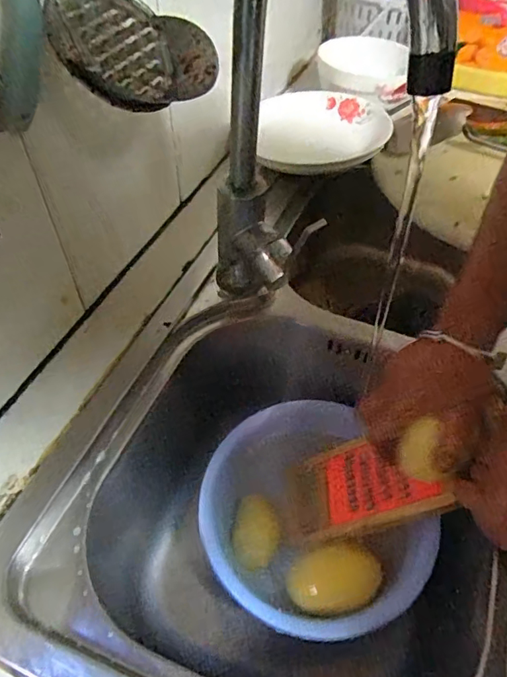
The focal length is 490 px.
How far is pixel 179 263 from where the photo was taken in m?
0.736

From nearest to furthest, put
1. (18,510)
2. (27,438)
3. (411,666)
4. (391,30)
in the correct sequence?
(18,510) → (27,438) → (411,666) → (391,30)

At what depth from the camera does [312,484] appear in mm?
506

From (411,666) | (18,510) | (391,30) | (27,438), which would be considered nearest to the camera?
(18,510)

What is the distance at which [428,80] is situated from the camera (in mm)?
242

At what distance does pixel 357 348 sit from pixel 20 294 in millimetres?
308

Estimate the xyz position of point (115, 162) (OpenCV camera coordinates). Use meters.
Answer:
(-0.121, -0.155, 0.438)

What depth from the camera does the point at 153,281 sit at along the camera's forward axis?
0.715 meters

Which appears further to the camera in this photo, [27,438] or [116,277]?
[116,277]

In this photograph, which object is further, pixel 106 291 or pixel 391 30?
pixel 391 30

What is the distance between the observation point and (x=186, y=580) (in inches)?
19.35

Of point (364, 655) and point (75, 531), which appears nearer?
point (75, 531)

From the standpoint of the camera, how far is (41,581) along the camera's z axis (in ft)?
1.096

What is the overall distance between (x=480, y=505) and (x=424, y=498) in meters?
0.071

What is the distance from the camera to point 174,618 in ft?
1.538

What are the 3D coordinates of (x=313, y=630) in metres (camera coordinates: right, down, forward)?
(0.051, 0.244, 0.402)

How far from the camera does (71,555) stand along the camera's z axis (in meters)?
0.348

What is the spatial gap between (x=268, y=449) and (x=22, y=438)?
0.792 ft

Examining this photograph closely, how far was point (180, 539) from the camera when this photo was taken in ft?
1.667

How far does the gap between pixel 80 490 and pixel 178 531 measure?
0.560 feet

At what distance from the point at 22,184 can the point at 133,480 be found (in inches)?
12.04

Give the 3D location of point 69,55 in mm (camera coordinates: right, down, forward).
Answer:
(-120, -184, 326)

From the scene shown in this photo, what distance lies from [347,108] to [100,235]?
1.354 ft
